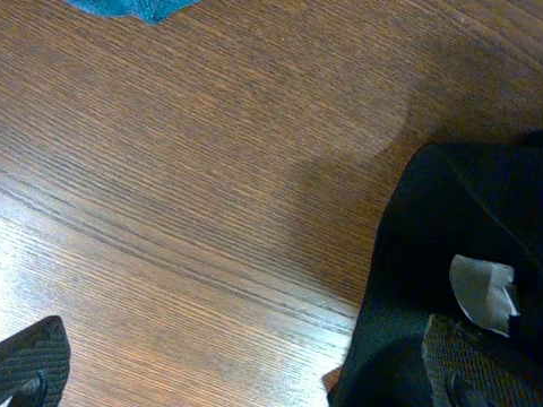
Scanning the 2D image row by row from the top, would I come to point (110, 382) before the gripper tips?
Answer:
no
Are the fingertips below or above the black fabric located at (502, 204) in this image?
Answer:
below
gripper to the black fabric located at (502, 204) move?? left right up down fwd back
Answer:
right 10.1cm / up 0.9cm / forward 6.0cm
